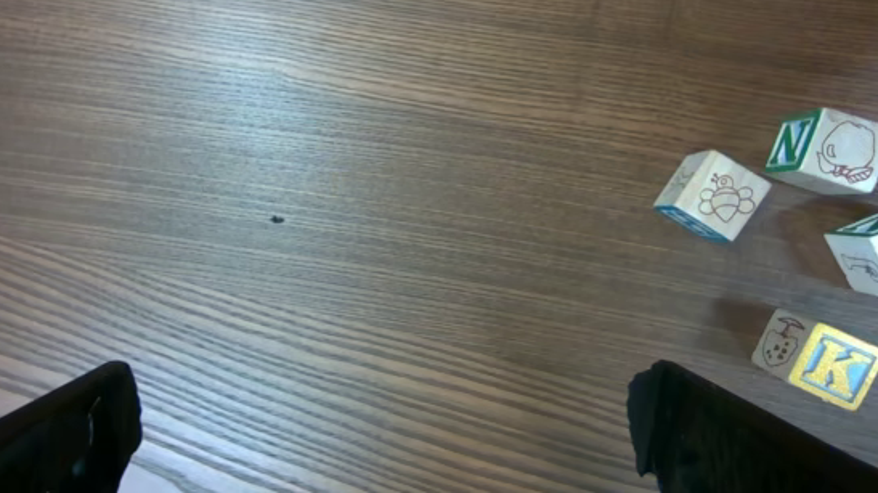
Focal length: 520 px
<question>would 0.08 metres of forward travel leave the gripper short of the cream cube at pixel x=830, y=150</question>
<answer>yes</answer>
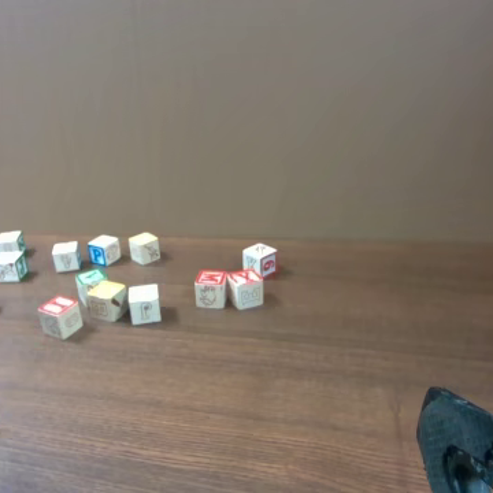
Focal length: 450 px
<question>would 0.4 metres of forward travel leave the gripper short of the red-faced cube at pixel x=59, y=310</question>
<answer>no</answer>
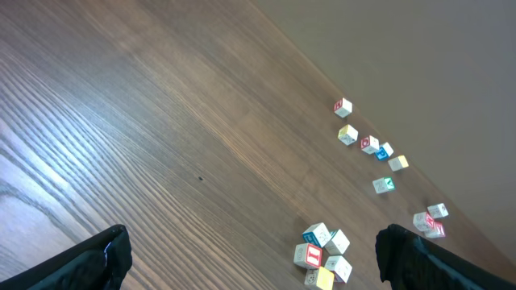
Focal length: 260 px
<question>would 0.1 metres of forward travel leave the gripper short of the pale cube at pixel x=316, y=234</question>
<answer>yes</answer>
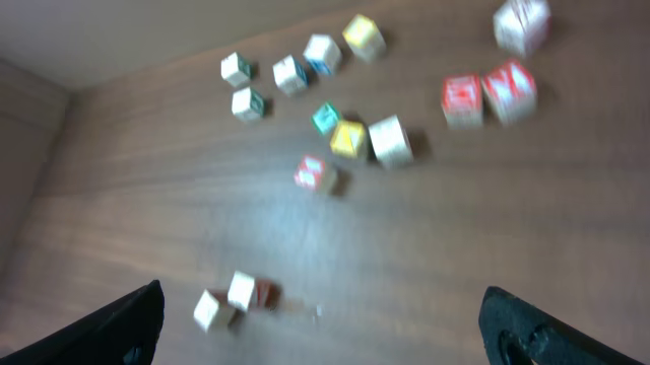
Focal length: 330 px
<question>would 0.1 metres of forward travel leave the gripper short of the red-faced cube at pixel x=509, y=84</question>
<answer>yes</answer>
